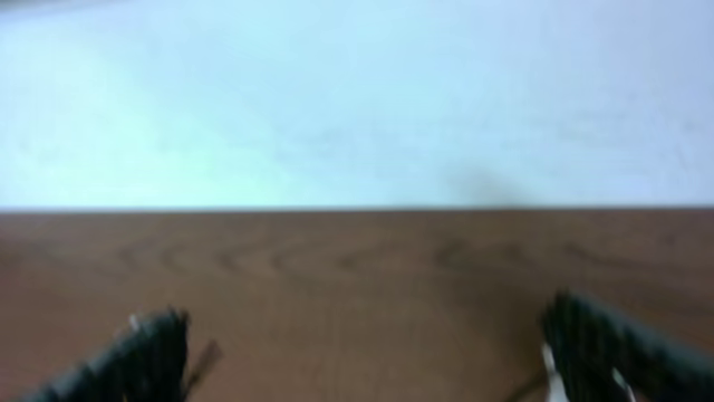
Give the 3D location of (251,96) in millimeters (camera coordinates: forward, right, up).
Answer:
(477, -135, 136)

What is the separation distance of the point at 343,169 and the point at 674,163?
1.399 ft

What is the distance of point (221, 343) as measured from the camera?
0.468m

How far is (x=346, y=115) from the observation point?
0.476 metres

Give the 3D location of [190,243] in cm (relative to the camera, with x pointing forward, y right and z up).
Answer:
(61.0, -27.6, -7.6)

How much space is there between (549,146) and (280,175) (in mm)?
384

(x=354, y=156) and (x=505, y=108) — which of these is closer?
(x=505, y=108)

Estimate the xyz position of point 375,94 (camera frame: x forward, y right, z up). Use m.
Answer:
(0.447, 0.027, 0.129)

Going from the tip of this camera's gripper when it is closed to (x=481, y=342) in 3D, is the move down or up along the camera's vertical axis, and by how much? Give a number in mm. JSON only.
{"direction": "down", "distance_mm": 127}

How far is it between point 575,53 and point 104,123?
0.644 meters

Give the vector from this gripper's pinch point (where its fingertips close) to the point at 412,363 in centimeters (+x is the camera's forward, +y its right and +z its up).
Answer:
(31.1, 6.6, -15.0)

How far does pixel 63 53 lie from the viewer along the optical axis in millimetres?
476

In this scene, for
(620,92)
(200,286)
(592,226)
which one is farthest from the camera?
(200,286)

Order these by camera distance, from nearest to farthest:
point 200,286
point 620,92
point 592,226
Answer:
point 620,92 < point 592,226 < point 200,286

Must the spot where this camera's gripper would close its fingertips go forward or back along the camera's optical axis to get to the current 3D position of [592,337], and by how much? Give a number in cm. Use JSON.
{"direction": "back", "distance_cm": 2.3}

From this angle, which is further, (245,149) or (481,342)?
(245,149)

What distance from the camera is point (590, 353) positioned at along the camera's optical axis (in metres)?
0.070

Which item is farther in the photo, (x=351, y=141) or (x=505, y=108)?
(x=351, y=141)

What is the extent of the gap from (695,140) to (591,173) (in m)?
0.107

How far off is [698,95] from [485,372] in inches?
14.69

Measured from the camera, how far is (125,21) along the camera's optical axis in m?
0.430

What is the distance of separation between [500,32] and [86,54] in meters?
0.513

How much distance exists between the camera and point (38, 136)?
60.3 cm

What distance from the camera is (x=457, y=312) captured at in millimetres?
439

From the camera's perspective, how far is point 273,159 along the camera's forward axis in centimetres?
55.3

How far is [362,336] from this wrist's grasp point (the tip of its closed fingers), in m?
0.369

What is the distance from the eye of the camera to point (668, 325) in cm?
38.5
